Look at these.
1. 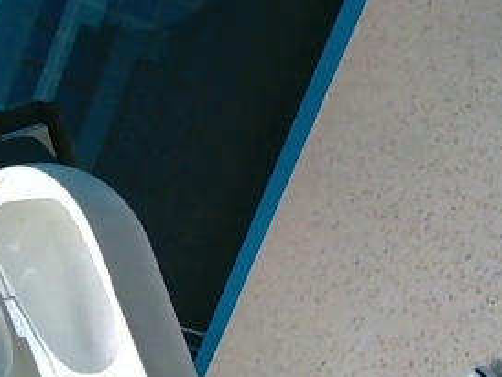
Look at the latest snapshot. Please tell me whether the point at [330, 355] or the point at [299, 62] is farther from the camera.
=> the point at [299, 62]
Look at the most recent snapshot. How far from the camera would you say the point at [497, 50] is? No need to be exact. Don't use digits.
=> forty-eight centimetres
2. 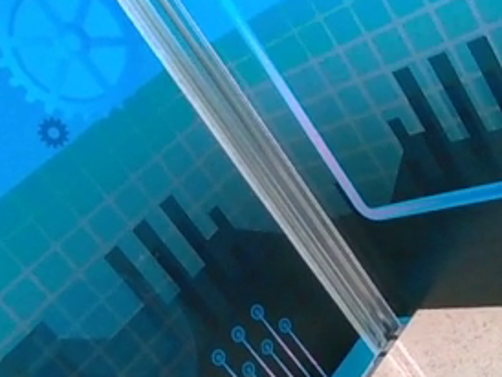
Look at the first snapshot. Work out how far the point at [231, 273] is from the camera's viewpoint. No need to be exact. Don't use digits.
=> seventy-nine centimetres
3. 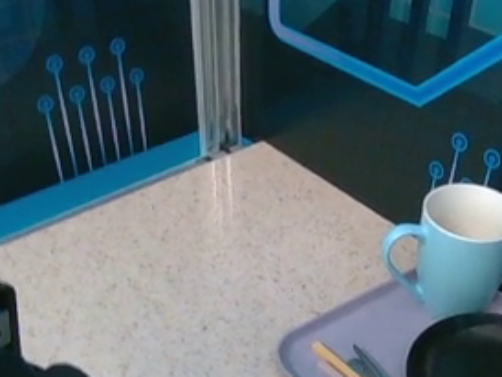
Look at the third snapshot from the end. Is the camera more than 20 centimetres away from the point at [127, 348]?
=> no
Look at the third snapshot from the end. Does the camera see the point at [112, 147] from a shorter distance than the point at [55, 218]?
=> no
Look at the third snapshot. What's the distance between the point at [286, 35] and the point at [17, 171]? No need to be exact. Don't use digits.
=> thirty-two centimetres
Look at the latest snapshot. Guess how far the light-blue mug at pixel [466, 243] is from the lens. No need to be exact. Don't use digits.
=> fifty-six centimetres
